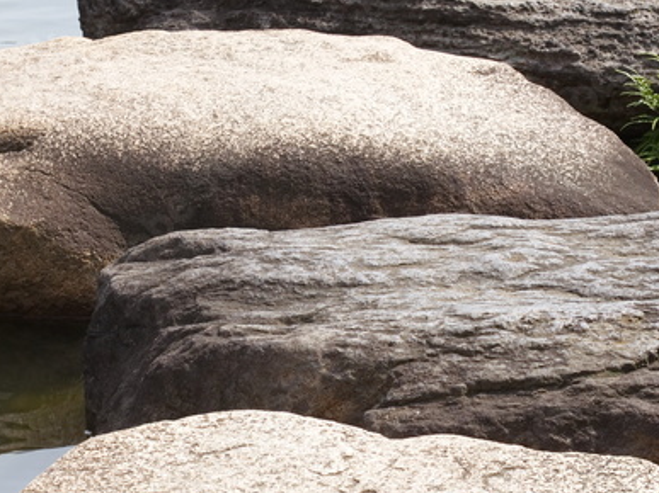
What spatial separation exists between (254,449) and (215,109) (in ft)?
13.7

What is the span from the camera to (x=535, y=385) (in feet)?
32.0

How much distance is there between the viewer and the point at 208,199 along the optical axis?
12555 millimetres

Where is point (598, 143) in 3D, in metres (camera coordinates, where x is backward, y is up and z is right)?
(-13.28, 0.36, 0.95)

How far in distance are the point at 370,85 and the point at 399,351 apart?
3654 mm

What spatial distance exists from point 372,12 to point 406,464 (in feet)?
21.6

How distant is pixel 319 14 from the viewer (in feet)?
50.7

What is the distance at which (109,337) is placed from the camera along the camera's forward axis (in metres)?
10.9

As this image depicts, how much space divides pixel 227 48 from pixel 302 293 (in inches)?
151

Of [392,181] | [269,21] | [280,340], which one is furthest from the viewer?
[269,21]

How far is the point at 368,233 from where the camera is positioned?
11.3 meters

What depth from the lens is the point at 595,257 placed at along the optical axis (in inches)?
425

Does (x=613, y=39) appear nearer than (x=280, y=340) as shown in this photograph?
No

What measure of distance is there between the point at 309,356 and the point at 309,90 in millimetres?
3491

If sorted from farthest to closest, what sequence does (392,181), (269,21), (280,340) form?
(269,21), (392,181), (280,340)

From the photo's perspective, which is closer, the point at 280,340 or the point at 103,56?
the point at 280,340

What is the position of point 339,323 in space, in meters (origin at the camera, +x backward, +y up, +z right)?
(-10.19, -0.21, 0.03)

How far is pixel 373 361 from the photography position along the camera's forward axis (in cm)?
986

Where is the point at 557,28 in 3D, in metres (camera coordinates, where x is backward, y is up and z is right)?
(-14.77, 0.86, 0.90)

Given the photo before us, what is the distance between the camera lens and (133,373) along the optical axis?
10531 mm

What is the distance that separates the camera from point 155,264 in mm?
11128

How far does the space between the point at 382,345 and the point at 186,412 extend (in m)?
0.60

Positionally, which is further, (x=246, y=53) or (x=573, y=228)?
(x=246, y=53)
